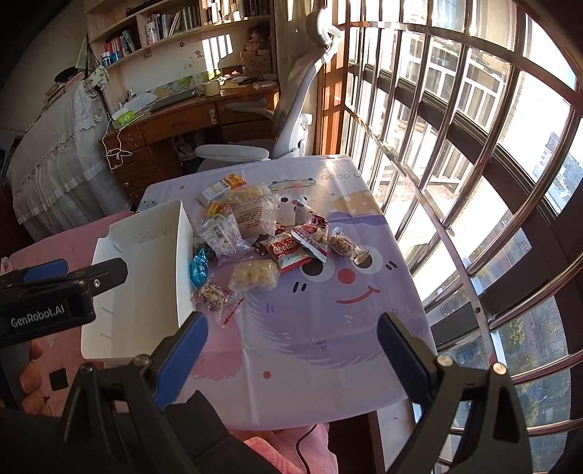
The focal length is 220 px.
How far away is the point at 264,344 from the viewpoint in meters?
0.35

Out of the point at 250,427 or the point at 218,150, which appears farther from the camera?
the point at 218,150

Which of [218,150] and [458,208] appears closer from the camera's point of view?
[458,208]

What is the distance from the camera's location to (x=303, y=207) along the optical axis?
42.1 centimetres

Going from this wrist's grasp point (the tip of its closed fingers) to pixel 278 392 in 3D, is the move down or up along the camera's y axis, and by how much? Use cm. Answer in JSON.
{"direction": "down", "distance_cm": 18.4}

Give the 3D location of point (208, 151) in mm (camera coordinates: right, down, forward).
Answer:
(-259, -307, 606)

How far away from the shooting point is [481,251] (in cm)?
31.9

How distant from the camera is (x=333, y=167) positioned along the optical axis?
0.60 meters

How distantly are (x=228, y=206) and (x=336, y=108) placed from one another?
27.59 inches

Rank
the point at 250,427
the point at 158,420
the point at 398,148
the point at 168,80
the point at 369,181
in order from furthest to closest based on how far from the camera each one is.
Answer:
the point at 168,80, the point at 369,181, the point at 398,148, the point at 250,427, the point at 158,420

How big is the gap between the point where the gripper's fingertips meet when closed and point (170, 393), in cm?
8.3

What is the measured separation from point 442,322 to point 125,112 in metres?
1.81

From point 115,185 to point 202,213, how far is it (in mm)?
1339

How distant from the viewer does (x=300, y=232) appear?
39.3cm

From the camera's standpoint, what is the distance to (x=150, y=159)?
3.702ft

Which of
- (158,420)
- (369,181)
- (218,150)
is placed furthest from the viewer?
(369,181)

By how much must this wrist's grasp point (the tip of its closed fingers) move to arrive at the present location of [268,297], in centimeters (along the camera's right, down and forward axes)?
(-4.5, 4.6, 26.3)

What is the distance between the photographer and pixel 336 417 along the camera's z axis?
10.78 inches

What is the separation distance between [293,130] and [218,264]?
1.708 feet

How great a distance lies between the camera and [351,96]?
0.76 metres

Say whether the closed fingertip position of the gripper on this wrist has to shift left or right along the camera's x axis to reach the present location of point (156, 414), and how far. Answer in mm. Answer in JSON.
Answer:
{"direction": "left", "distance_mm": 43}

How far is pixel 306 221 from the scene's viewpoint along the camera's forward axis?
411 millimetres

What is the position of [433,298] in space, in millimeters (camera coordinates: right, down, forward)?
(339, 113, 454)

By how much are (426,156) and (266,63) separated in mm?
1278

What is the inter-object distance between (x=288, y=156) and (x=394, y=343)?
0.75 meters

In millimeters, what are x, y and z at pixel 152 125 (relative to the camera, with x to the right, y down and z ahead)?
(-806, -727, 946)

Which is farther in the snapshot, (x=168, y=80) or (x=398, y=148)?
(x=168, y=80)
